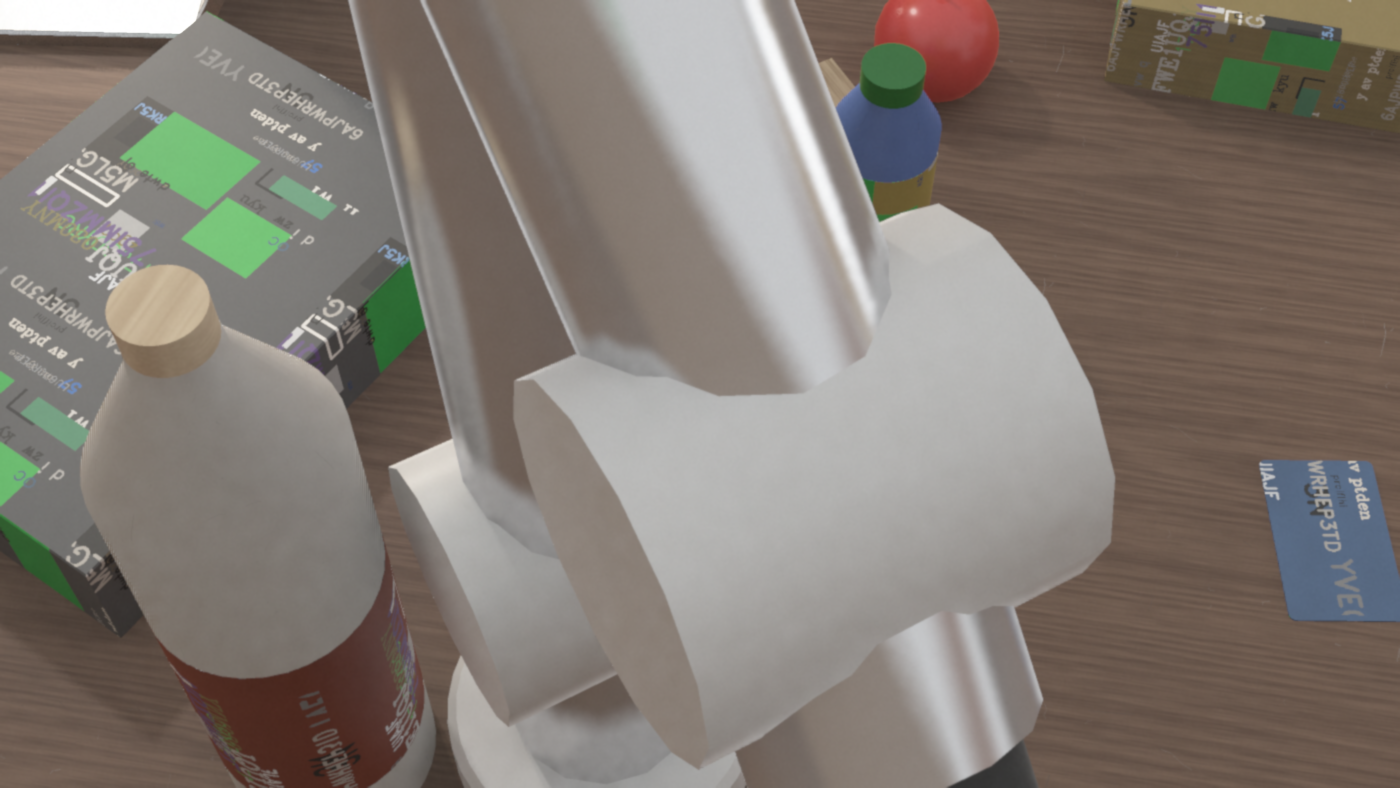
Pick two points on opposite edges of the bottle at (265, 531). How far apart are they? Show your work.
True size ~ 8.4 cm
Endpoints: (122, 573), (372, 501)
Apparent size = sqrt((372 - 122)**2 + (573 - 501)**2) = 260 px
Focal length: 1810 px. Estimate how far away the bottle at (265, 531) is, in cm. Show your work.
Distance from the camera = focal length * true size / apparent size = 1810 * 8.4 / 260 = 58.5 cm
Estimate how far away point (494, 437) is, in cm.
54.8
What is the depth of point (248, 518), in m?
0.563
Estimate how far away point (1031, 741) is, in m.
0.784
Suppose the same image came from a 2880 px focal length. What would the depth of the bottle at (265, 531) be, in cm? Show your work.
Distance from the camera = focal length * true size / apparent size = 2880 * 8.4 / 260 = 93.0 cm
